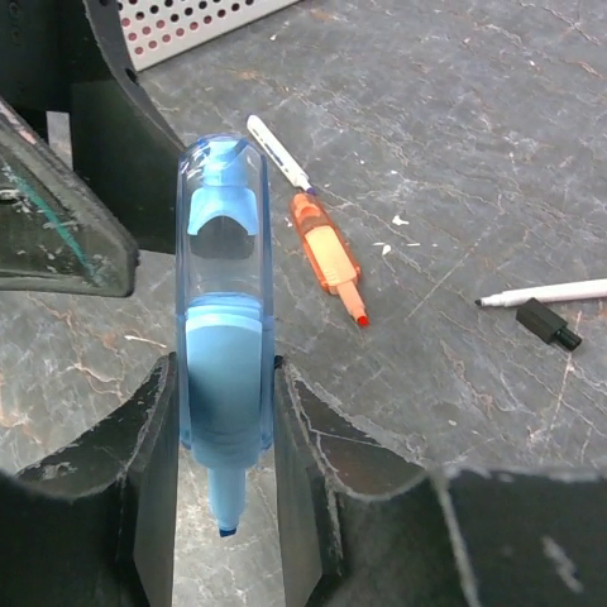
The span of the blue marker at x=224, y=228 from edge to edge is 2.3 cm.
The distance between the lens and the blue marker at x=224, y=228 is 12.6 cm.
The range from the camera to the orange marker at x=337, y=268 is 34.7 cm.
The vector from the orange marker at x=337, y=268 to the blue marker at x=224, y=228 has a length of 23.1 cm.
